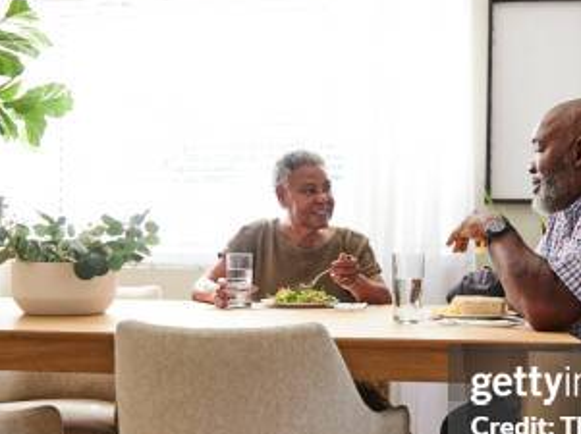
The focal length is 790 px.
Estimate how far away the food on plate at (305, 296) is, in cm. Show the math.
Edges: (273, 298), (336, 298)
Physical span: about 16.8 cm
Apparent span = 336 - 273 = 63 px
Depth = focal length * physical span / apparent span = 790 * 16.8 / 63 = 210.7 cm
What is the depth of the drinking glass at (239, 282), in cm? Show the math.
Edges: (239, 252), (239, 307)
Physical span: about 14.3 cm
Apparent span = 307 - 252 = 55 px
Depth = focal length * physical span / apparent span = 790 * 14.3 / 55 = 205.4 cm
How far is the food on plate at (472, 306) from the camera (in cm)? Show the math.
Edges: (447, 306), (506, 307)
Physical span: about 13.9 cm
Apparent span = sqrt((506 - 447)^2 + (307 - 306)^2) = 59 px
Depth = focal length * physical span / apparent span = 790 * 13.9 / 59 = 186.1 cm
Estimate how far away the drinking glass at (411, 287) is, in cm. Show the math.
Edges: (408, 251), (408, 322)
Physical span: about 15.8 cm
Apparent span = 322 - 251 = 71 px
Depth = focal length * physical span / apparent span = 790 * 15.8 / 71 = 175.8 cm
